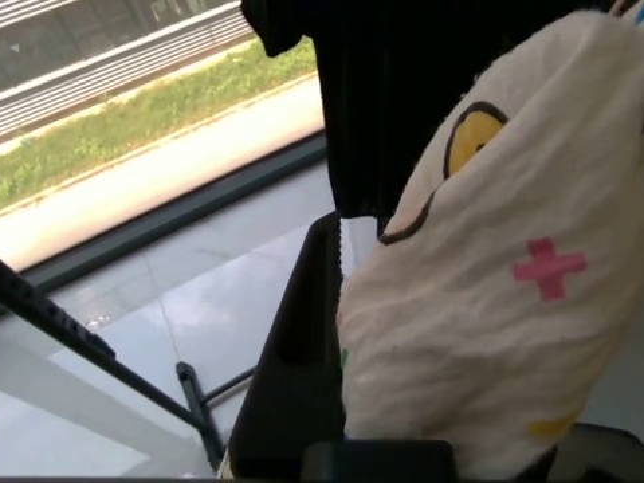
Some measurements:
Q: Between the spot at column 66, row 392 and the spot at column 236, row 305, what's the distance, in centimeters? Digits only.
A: 41.6
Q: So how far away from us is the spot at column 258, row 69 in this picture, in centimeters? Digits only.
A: 118.2
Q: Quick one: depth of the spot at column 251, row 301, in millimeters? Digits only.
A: 1087
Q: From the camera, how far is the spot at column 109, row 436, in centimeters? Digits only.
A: 92.3
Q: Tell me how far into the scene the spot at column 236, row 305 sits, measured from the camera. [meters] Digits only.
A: 1.085
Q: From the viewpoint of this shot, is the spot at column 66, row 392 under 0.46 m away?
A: no
